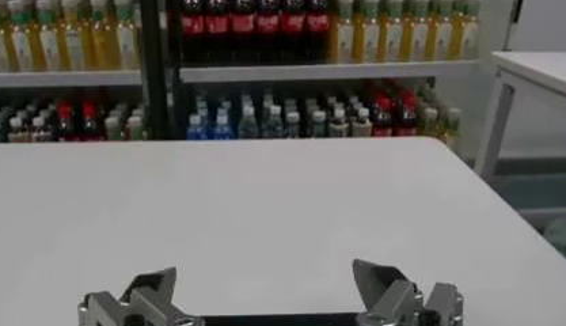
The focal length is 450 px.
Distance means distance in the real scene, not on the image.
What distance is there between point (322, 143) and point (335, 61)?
29.72 inches

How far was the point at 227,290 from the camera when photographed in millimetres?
352

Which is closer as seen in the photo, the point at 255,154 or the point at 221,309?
the point at 221,309

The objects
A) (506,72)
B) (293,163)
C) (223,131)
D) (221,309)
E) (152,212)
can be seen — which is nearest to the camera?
(221,309)

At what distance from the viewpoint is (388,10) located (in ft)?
4.202

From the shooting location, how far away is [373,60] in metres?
1.328

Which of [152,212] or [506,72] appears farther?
[506,72]

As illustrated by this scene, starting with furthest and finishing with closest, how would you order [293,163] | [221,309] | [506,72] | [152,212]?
[506,72] → [293,163] → [152,212] → [221,309]

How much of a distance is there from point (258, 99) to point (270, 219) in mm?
1098

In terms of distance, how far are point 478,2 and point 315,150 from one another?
3.180 ft

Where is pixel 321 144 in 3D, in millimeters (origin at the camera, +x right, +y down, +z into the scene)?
(51, -25, 618)

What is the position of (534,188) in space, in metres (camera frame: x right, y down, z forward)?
(1.183, 0.120, 2.162)

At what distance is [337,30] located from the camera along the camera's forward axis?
1.284m

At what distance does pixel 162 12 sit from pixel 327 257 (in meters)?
0.938

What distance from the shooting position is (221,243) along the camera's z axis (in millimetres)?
409

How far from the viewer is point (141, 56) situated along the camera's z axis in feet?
3.852

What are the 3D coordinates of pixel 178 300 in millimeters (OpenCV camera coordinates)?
(-82, 107, 339)

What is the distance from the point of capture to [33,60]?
1225 millimetres

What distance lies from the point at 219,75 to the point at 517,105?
1.539 m

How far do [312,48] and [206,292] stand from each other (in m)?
1.079

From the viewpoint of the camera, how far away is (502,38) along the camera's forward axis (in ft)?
4.120

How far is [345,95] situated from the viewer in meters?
1.530

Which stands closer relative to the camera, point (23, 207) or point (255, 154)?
point (23, 207)
